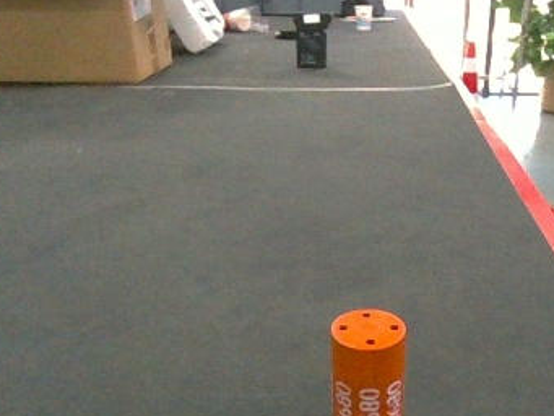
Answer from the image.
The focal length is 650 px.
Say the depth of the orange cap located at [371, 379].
36.7 centimetres.
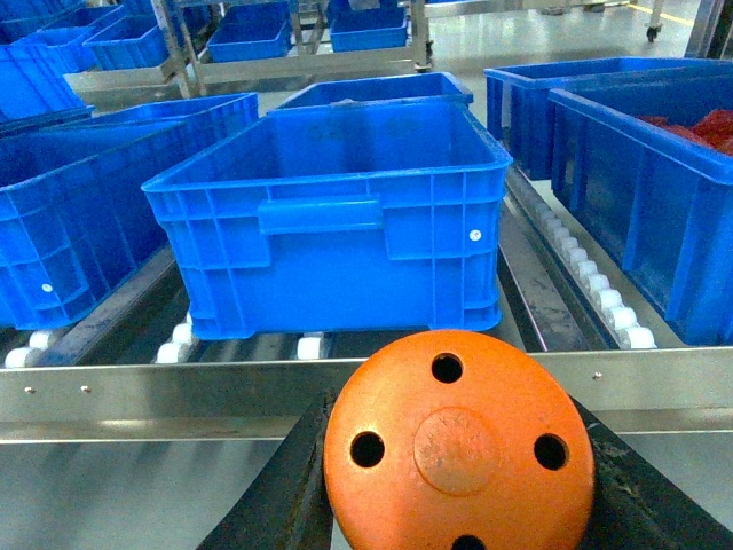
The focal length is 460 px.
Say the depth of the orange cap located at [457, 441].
6.9 centimetres.
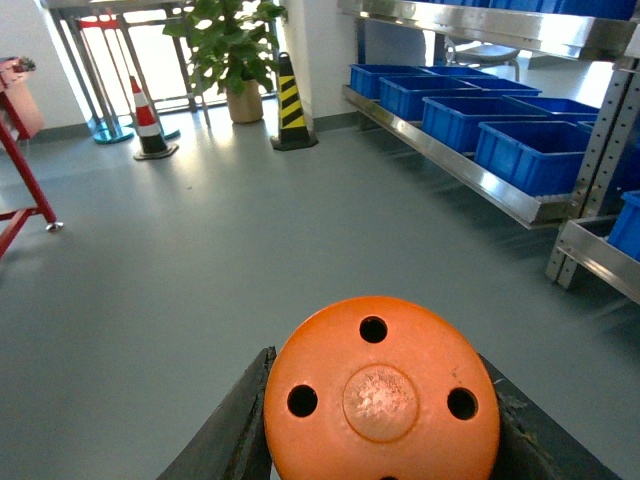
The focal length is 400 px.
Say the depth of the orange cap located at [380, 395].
6.9 centimetres.
